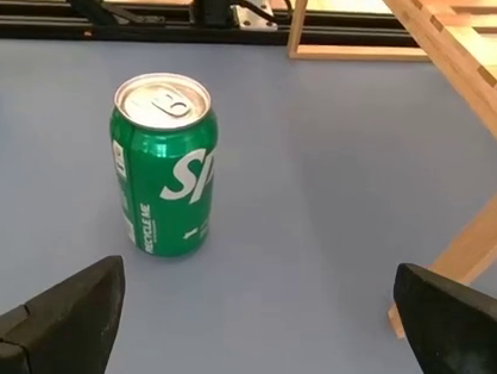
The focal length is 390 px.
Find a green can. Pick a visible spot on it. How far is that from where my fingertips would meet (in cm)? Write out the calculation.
Where the fingertips would meet: at (264, 279), depth ≈ 10.9 cm
Green can: at (161, 164), depth ≈ 21.9 cm
Forward = object depth - fingertip depth = 21.9 - 10.9 = 11.0 cm
Right of the fingertips ≈ -4.8 cm
Down from the fingertips ≈ -4.6 cm
Straight-line distance = √(forward² + right² + down²) = √(11.0² + (-4.8)² + (-4.6)²) = 12.9 cm
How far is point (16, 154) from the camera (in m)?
0.355
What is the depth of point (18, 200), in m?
0.321
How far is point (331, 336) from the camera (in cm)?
26.8
